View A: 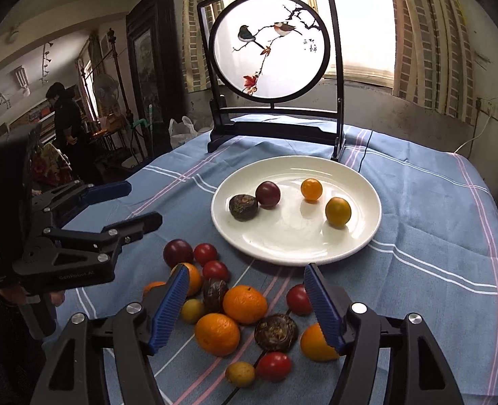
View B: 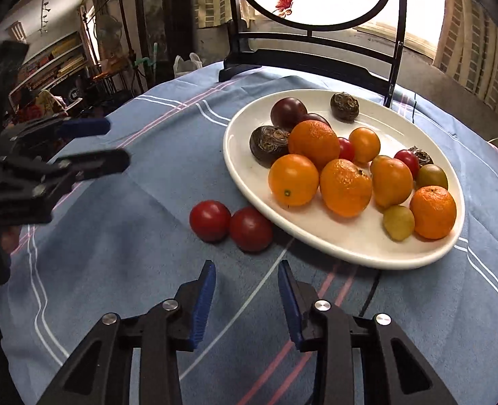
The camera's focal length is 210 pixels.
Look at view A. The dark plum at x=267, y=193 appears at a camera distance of 0.311 meters.
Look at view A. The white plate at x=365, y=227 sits 0.250 meters from the camera.
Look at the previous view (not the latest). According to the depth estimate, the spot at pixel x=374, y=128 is 0.927 meters from the camera.
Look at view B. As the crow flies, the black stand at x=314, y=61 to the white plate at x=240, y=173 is 0.340 meters.
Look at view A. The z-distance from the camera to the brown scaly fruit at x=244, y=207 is 0.301 meters.
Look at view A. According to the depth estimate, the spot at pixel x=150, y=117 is 1.584 meters from the camera.
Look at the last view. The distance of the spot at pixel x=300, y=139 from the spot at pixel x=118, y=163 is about 0.135 meters.
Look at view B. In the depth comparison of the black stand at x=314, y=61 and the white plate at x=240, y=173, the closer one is the white plate.
